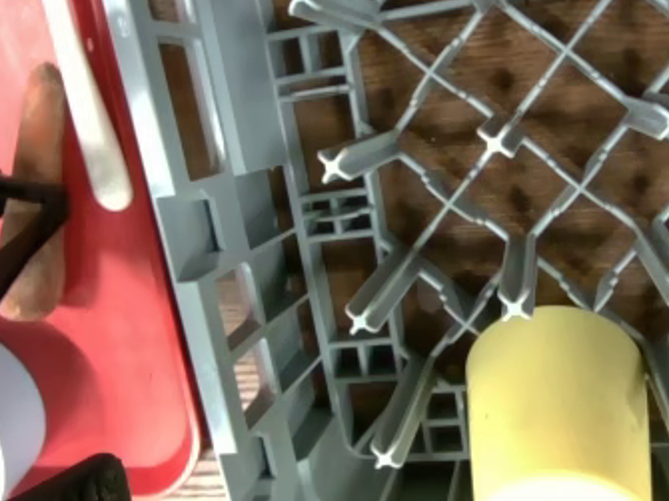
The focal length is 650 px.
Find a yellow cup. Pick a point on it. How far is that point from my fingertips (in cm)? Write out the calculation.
Where the fingertips would meet: pixel (429, 490), depth ≈ 9.5 cm
Yellow cup: pixel (558, 434), depth ≈ 20.7 cm
Ahead = object depth - fingertip depth = 20.7 - 9.5 = 11.2 cm
Right of the fingertips ≈ 4.1 cm
Down from the fingertips ≈ 2.4 cm
Straight-line distance = √(ahead² + right² + down²) = √(11.2² + 4.1² + 2.4²) = 12.2 cm
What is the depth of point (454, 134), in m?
0.28
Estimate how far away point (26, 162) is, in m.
0.30
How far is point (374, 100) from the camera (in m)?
0.28
